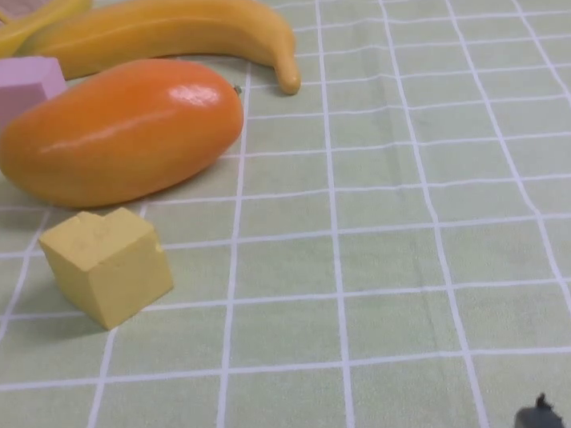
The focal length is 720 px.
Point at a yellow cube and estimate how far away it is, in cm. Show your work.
Location: (102, 250)
Edge pixels: (81, 212), (136, 313)
Apparent span = √((136 - 81)² + (313 - 212)²) = 115 px
True span ≈ 4.9 cm
Depth = focal length × true span / apparent span = 720 × 4.9 / 115 = 30.7 cm
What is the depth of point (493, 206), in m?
0.359
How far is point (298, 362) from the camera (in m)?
0.291
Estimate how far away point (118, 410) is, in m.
0.277
